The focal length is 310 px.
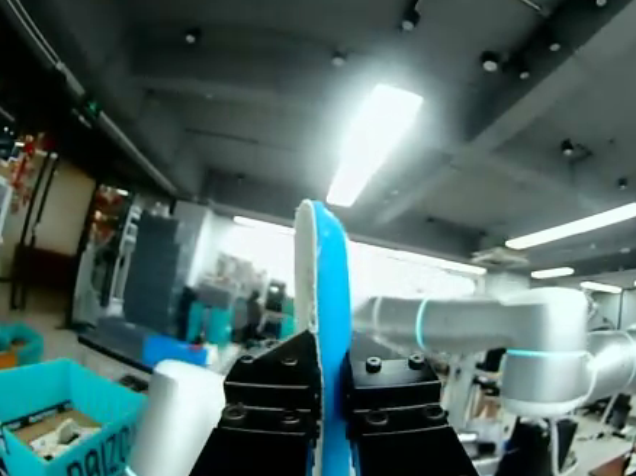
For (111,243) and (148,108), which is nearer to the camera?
(148,108)

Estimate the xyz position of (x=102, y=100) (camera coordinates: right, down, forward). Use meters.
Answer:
(-2.174, -1.321, 2.277)

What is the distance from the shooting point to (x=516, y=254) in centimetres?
421.2

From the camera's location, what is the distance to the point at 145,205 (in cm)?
412.3

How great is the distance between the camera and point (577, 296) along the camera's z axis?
31.3 cm

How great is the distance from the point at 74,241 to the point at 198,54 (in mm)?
3062

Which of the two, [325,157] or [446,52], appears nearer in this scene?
[446,52]

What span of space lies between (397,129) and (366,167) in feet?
2.19

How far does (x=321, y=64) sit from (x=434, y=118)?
1.06 metres

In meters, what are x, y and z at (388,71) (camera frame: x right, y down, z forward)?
(0.524, -1.248, 2.030)

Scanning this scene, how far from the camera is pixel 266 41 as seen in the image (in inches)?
78.35

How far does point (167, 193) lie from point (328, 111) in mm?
3205

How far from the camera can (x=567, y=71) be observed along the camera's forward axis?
1.07 m

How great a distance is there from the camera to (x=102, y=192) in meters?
3.64

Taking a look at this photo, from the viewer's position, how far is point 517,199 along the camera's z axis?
3.03m

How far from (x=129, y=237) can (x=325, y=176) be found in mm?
2816

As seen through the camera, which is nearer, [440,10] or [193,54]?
[440,10]

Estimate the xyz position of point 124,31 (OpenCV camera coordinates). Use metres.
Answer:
(-1.764, -1.799, 1.857)

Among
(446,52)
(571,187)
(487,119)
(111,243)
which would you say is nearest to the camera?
(446,52)

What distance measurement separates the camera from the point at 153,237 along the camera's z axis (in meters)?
1.85

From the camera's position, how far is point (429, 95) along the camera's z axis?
7.008 feet

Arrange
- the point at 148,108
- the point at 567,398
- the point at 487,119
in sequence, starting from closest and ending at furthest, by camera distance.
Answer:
the point at 567,398, the point at 487,119, the point at 148,108

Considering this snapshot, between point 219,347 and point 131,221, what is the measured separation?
2.75 m
